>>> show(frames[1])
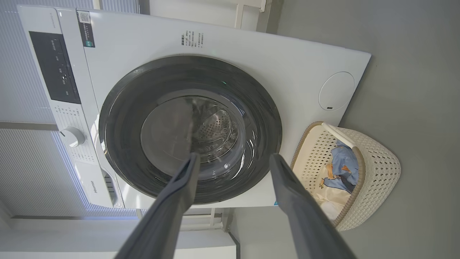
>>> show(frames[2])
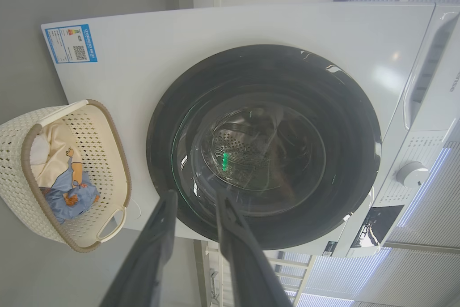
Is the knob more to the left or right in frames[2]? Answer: right
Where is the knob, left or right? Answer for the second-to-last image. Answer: left
